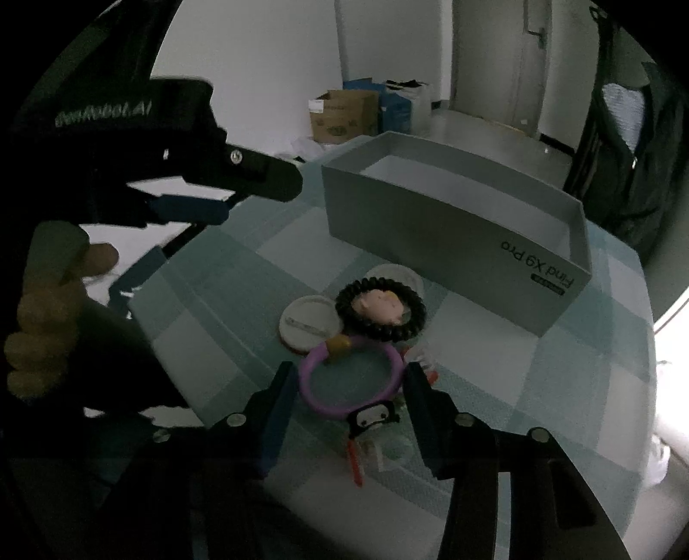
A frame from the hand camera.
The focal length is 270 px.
Input: Depth estimate for the desk located at (x=538, y=388), please. (Unit: centimeters) Return JSON.
Output: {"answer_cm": 12.4}
Input: What is the distance between the camera and the surface at (x=412, y=340)? (Unit: centimeters) Return JSON.
Output: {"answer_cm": 15.1}
Input: Which has more distance from the camera: the surface at (x=476, y=231) or the surface at (x=327, y=143)? Return JSON.
Output: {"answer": "surface at (x=327, y=143)"}
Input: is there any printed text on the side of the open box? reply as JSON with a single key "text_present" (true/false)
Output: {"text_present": true}
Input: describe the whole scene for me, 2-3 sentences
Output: A dim room seen from a gripper camera, with a table covered in a pale checked cloth. On it are an open grey box and a small pile of trinkets, including a purple ring-shaped band, a black coiled band and a round badge-like disc. Cardboard boxes and a door are in the background, with dark clothing hanging on the right.
Input: which is deeper the surface at (x=250, y=146) or the surface at (x=307, y=490)
Return JSON.
Output: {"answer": "surface at (x=250, y=146)"}
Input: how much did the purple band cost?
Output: Can't tell the purple band's price from the photo.
